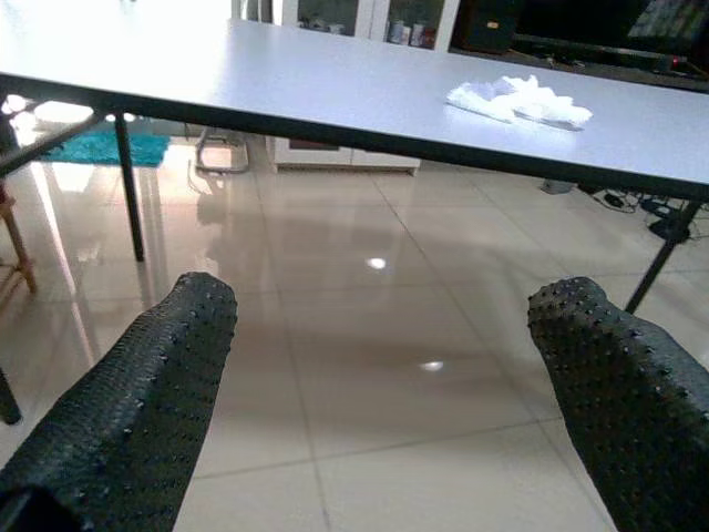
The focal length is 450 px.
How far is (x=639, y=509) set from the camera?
7.2 cm

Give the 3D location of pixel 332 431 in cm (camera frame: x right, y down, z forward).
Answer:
(-4.1, 34.0, 89.2)

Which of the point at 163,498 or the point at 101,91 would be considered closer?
the point at 163,498

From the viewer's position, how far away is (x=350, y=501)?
790mm

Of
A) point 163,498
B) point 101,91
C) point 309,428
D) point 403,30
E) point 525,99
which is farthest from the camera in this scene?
point 403,30

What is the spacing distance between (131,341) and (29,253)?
142.9cm

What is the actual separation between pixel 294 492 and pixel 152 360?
2.726 ft

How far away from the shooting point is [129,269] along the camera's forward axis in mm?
1216

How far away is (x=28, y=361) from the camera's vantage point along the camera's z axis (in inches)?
36.76

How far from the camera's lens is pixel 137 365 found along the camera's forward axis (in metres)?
0.06

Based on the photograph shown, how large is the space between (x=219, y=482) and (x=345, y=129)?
66.7cm

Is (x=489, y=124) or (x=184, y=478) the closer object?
(x=184, y=478)

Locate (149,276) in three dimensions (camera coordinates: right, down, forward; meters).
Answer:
(-0.549, 0.041, 1.201)

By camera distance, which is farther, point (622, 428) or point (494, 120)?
point (494, 120)

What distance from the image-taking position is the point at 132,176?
1.11 meters

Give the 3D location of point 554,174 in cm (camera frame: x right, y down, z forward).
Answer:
(21.0, -9.0, 46.6)

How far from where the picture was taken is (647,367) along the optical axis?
0.222 feet

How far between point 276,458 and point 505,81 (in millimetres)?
748

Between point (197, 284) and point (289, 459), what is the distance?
837mm

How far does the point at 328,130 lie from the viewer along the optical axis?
44.6 cm

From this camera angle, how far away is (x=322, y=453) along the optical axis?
853 mm

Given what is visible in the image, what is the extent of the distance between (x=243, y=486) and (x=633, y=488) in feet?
2.76

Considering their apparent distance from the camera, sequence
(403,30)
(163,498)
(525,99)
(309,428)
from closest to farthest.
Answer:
(163,498)
(525,99)
(309,428)
(403,30)
